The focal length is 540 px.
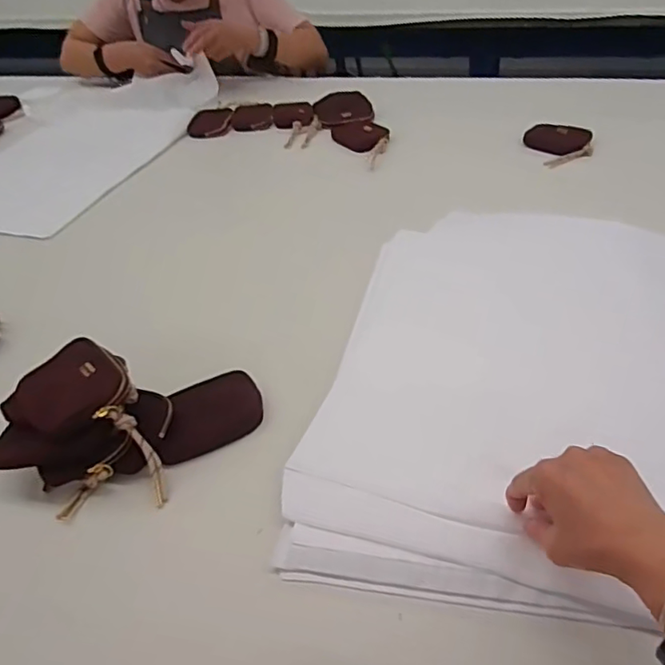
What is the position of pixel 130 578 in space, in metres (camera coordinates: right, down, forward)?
(-0.172, 0.218, 0.504)

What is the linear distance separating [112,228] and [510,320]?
27.50 inches

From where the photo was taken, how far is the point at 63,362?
0.602 m

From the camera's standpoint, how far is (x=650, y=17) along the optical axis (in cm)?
218.3

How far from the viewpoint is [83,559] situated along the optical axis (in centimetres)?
51.9

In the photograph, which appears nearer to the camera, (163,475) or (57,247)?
(163,475)

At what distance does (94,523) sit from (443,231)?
1.859 feet

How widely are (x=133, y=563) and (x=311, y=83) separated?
1176mm

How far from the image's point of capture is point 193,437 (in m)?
0.574

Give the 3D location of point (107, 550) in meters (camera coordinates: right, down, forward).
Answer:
(-0.198, 0.199, 0.523)

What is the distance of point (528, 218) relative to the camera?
0.782 m

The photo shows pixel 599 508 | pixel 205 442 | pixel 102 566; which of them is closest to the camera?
pixel 599 508

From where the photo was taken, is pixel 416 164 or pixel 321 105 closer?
pixel 416 164

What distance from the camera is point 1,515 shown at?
56.0 cm

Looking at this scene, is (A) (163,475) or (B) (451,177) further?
(B) (451,177)

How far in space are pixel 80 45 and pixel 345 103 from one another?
2.492 feet

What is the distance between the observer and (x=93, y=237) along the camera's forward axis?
3.147 feet

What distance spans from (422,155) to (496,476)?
2.316 feet

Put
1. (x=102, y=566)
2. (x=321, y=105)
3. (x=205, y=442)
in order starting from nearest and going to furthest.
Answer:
(x=102, y=566)
(x=205, y=442)
(x=321, y=105)

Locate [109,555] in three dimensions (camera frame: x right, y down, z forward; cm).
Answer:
(-19.5, 20.3, 52.0)

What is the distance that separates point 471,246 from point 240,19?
1057mm

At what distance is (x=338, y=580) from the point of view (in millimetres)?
449

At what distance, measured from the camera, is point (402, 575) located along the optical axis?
0.435 metres
